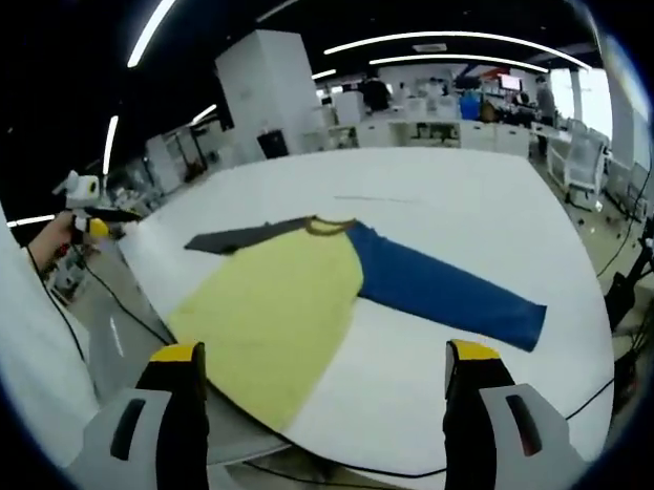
Question: Check if pixel (190, 169) is closer to camera than the blue sleeve near (444, 294).
Answer: no

Question: Determine whether pixel (303, 115) or pixel (425, 302) is closer to the camera.
Answer: That's pixel (425, 302).

Question: Which is farther away in this picture, pixel (253, 121) or pixel (230, 398)?
Answer: Pixel (253, 121).

Question: I'm wondering how far the blue sleeve near (444, 294) is from pixel (190, 169).
Answer: It's about 8447 millimetres.

Question: I'm checking: pixel (417, 298) further than 100 millimetres from the camera?
Answer: yes

Question: i need the depth for pixel (358, 225)
Answer: Somewhere near 500 millimetres.

Question: Measure pixel (358, 225) to pixel (303, 115), straight line.
Answer: Around 3138 millimetres.

